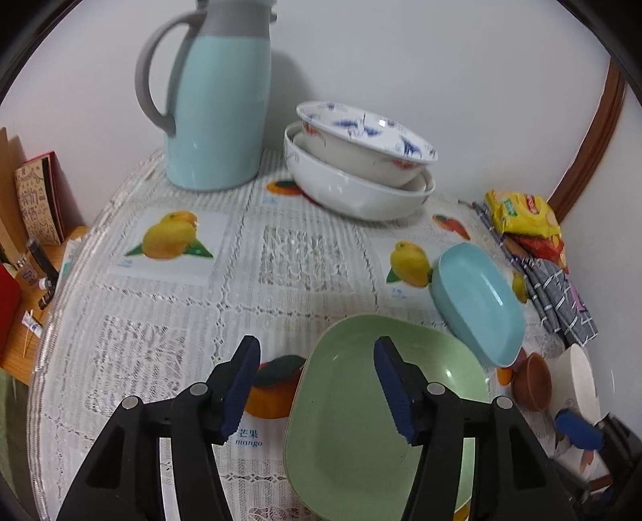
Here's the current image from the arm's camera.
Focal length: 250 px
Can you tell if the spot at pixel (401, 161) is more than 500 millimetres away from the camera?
no
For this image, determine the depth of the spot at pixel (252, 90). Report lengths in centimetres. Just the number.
19.1
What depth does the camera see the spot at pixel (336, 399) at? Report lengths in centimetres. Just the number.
14.7
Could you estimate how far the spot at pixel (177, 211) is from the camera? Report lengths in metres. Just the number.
0.221
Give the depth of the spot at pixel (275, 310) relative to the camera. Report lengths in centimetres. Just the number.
18.4
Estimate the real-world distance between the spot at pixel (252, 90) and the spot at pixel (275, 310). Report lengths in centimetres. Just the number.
21.9
